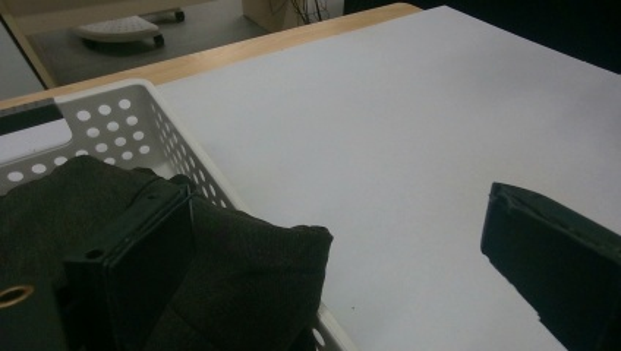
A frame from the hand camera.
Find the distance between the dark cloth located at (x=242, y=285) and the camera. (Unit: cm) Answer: 12.8
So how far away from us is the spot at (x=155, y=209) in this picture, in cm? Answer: 7.4
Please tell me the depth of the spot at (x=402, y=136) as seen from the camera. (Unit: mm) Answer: 354
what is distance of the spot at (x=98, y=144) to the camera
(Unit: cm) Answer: 25.8
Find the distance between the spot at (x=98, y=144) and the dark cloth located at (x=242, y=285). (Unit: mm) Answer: 208
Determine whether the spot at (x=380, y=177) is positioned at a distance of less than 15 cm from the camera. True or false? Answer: False.
